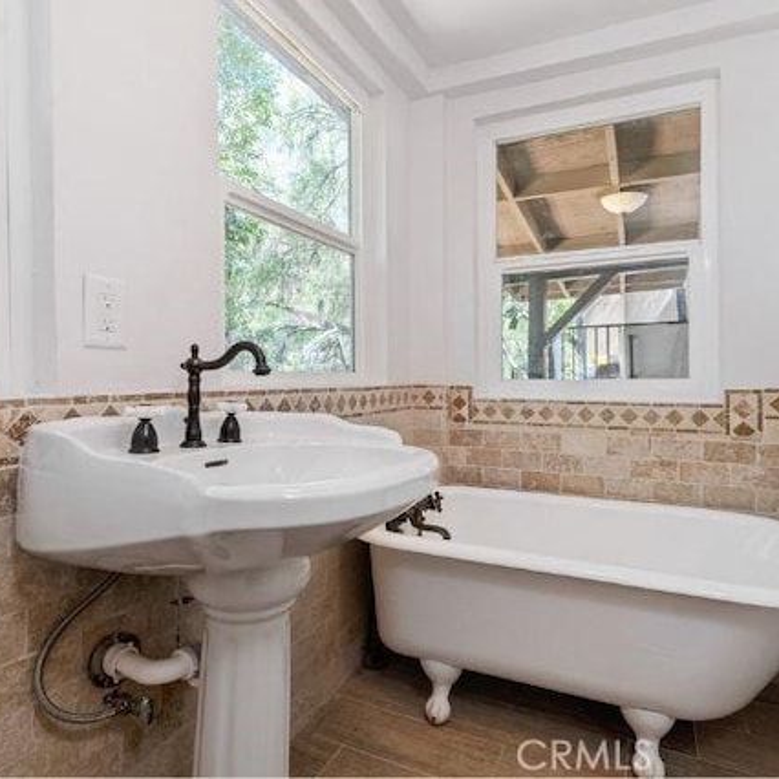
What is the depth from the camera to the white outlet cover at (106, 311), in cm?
113.2
